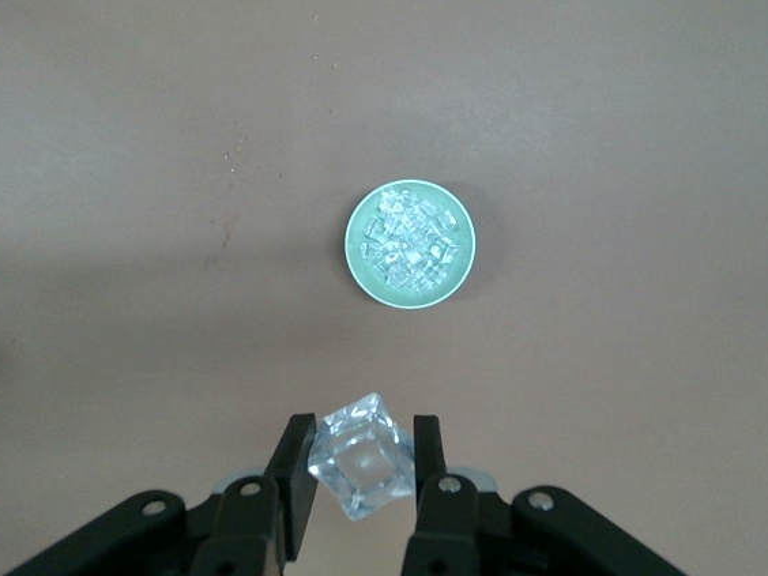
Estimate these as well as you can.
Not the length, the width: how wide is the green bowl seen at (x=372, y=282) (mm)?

137 millimeters

